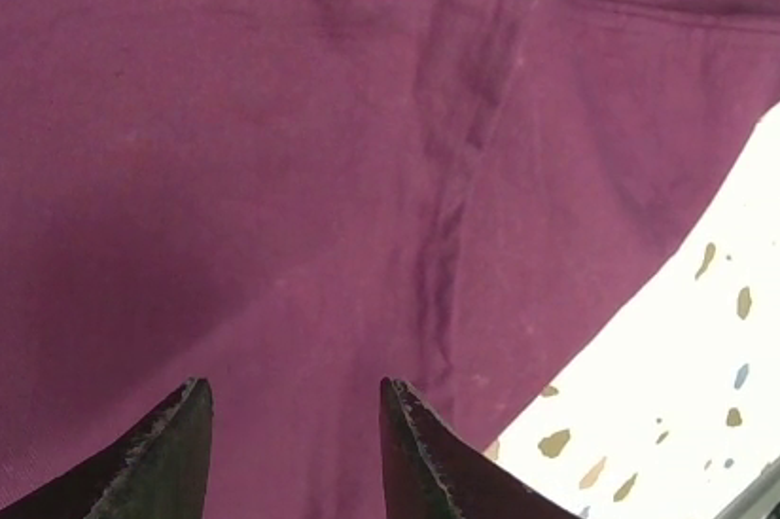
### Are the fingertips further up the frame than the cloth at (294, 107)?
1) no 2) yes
1

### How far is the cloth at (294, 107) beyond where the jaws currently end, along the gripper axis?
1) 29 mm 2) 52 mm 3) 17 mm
2

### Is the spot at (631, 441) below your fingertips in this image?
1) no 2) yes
2

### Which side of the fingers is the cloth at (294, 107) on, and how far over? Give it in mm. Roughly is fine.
Left 1 mm

